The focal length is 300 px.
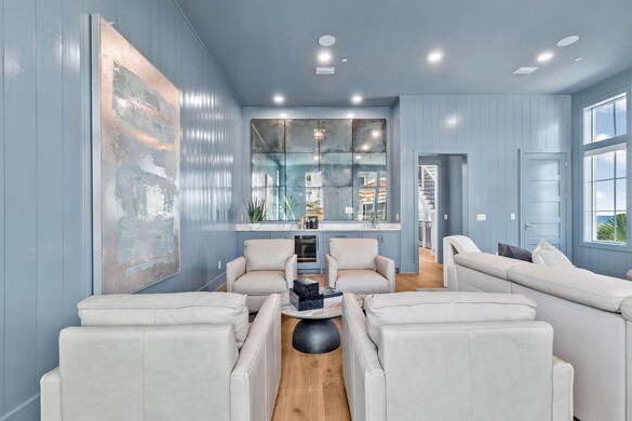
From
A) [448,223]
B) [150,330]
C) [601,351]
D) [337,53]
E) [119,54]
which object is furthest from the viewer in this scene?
[448,223]

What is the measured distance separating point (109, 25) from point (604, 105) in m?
6.74

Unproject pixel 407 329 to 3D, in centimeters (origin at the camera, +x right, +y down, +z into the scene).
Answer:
(33, 44, 107)

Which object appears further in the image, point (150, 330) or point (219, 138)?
point (219, 138)

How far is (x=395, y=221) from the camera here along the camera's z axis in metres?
5.52

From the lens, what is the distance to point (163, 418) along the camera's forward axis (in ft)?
3.38

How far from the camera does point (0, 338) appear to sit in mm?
1273

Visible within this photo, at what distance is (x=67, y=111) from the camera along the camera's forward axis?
1.65 m

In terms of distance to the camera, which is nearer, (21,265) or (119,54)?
(21,265)

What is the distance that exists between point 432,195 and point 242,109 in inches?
231

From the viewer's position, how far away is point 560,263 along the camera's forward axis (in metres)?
2.20

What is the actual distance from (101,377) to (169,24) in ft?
9.90

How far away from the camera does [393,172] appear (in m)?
5.69

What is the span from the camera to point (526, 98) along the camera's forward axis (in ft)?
17.6

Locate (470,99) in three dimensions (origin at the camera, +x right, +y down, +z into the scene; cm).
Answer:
(274, -196, 535)

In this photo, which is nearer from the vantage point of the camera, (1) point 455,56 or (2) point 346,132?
(1) point 455,56

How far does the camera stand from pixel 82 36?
5.78 ft

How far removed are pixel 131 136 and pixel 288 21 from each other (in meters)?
2.13

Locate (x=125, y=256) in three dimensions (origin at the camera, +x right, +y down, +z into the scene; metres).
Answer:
(-1.30, 0.31, 2.00)

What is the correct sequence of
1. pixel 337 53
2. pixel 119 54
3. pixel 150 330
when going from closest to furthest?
pixel 150 330 → pixel 119 54 → pixel 337 53

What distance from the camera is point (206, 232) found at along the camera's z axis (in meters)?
3.79

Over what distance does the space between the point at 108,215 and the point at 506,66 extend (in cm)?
514

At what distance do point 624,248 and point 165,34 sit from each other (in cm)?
659
